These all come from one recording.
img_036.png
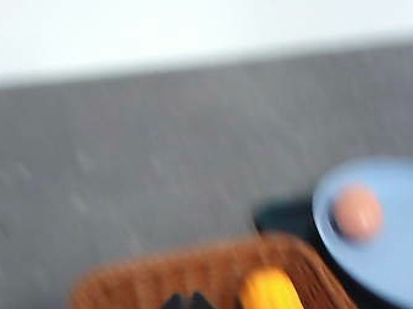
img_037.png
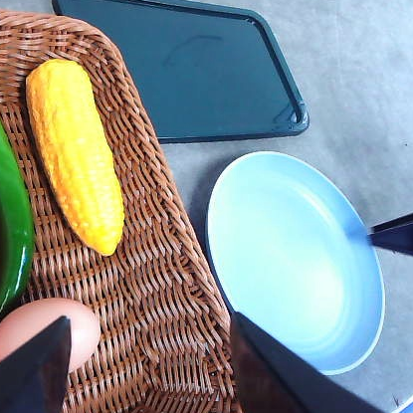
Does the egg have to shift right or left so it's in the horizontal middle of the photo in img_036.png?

Left

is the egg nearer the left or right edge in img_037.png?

Left

